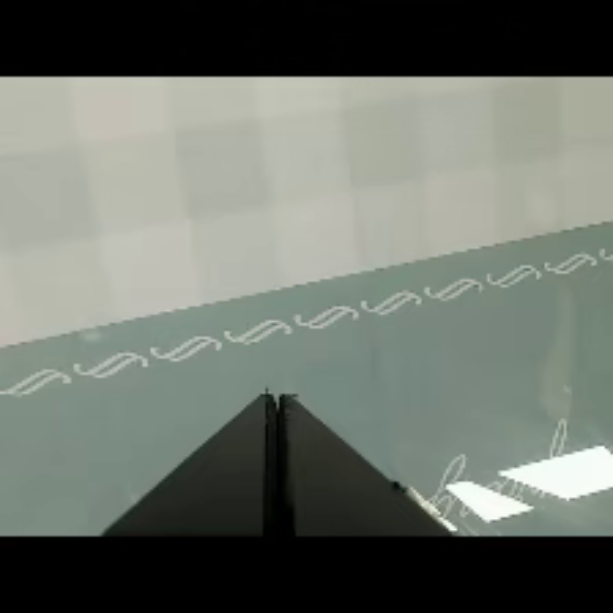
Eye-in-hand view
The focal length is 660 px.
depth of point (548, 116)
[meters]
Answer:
The z-distance from the camera to point (548, 116) is 0.328 meters.
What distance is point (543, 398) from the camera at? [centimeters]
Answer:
The distance from the camera to point (543, 398) is 36.0 centimeters.
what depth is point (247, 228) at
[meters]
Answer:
The range from the camera to point (247, 228) is 0.299 meters.
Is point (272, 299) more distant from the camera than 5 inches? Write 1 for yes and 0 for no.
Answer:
1
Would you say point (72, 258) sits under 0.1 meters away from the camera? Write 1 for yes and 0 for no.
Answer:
0
